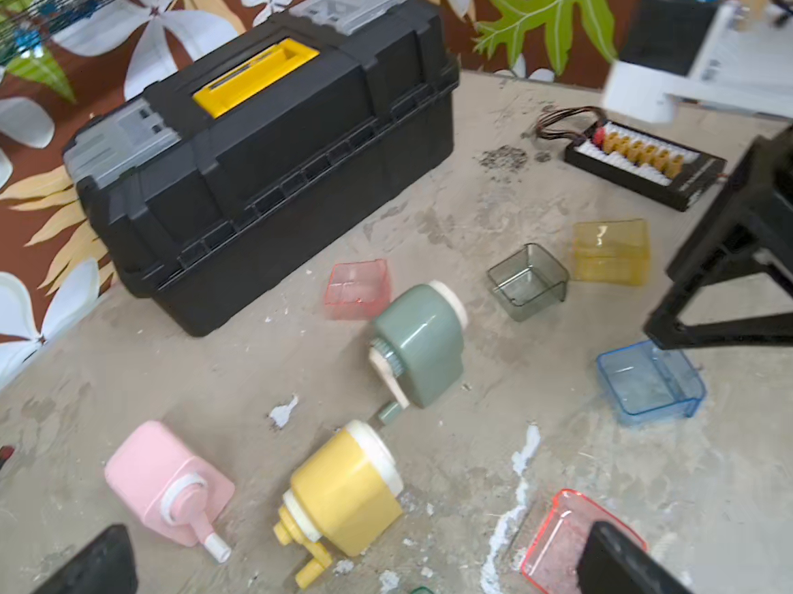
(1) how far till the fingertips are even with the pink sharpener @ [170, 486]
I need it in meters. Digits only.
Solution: 0.169
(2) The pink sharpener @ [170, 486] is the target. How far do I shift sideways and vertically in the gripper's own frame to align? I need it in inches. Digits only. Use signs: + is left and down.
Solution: 5.4, 6.9
